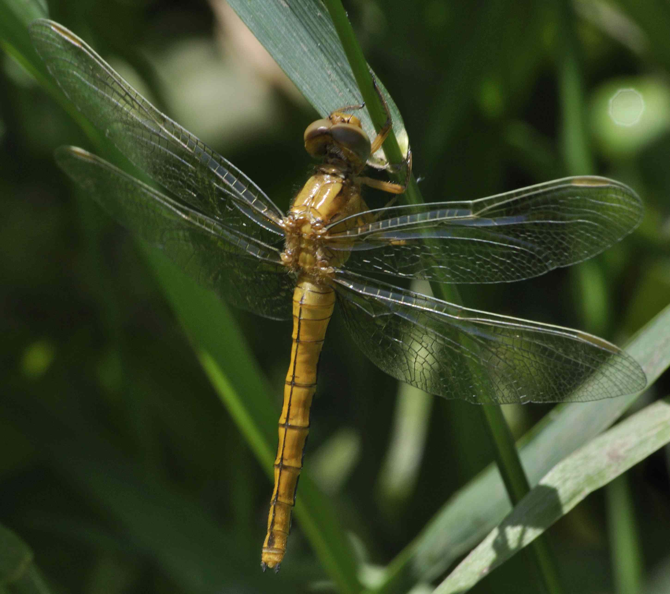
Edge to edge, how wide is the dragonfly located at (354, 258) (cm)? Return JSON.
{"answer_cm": 5.9}

